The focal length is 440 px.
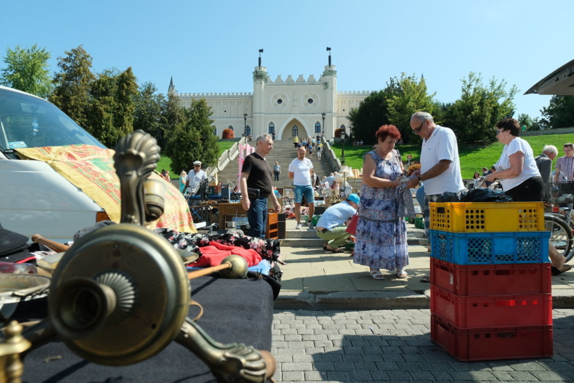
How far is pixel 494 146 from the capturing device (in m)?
52.8

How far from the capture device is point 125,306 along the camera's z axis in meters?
1.10

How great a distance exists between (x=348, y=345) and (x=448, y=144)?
2.63 meters

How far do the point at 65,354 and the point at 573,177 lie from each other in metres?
10.6

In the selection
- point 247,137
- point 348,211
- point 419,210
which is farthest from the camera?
point 247,137

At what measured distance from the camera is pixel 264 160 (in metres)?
6.91

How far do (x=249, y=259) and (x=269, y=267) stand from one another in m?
0.18

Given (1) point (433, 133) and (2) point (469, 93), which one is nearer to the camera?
(1) point (433, 133)

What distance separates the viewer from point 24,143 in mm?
4688

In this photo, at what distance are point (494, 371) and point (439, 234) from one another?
1.05 m

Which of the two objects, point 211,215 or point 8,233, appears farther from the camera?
point 211,215

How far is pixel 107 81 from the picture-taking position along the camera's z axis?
40.8 meters

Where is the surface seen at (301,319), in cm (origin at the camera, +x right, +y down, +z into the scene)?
(15, 131, 454)

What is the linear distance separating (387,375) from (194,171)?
42.4ft

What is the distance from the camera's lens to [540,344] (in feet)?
10.9

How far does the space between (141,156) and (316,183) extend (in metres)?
22.6

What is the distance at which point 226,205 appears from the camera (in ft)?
33.7

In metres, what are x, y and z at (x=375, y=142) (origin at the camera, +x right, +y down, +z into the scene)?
(12.86, -7.11, 64.75)

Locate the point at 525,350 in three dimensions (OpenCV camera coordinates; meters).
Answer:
(1.78, 1.19, 3.31)

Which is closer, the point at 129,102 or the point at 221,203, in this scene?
the point at 221,203

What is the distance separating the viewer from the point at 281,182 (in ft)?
112

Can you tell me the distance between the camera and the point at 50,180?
13.9ft

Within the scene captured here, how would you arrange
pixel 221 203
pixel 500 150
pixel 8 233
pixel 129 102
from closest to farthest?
pixel 8 233 < pixel 221 203 < pixel 129 102 < pixel 500 150
